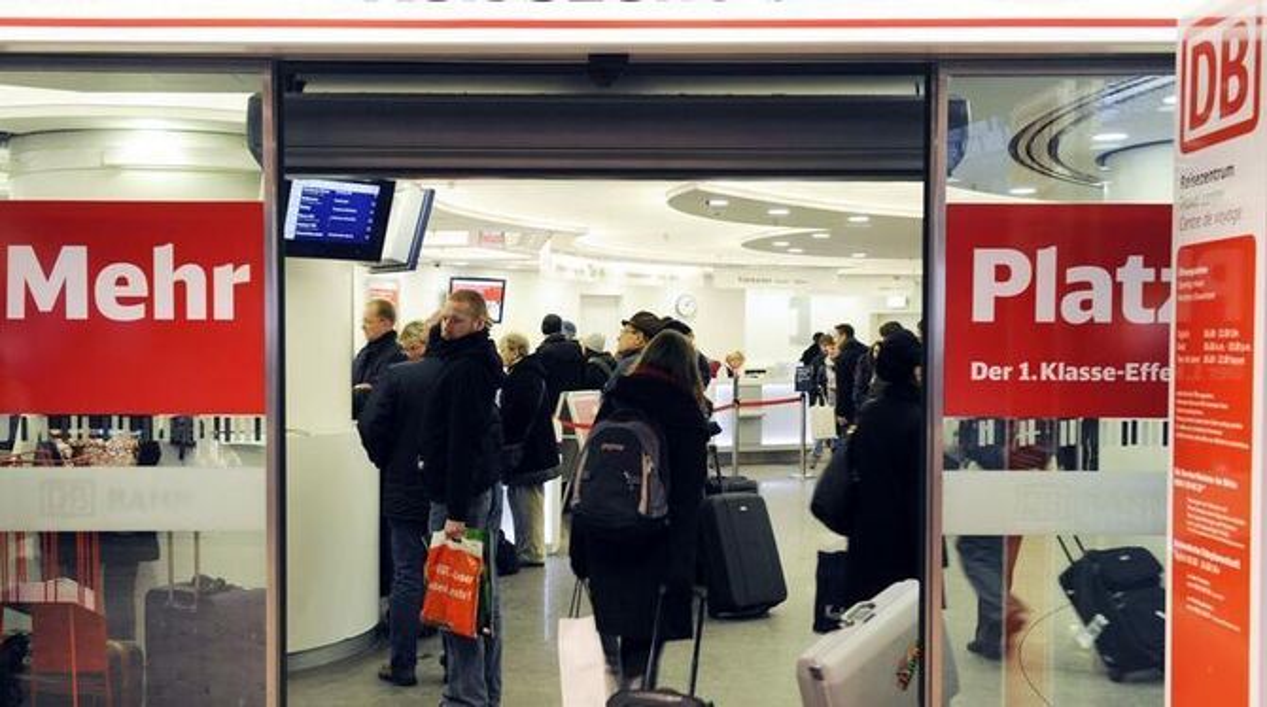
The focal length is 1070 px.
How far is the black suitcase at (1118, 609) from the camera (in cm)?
259.6
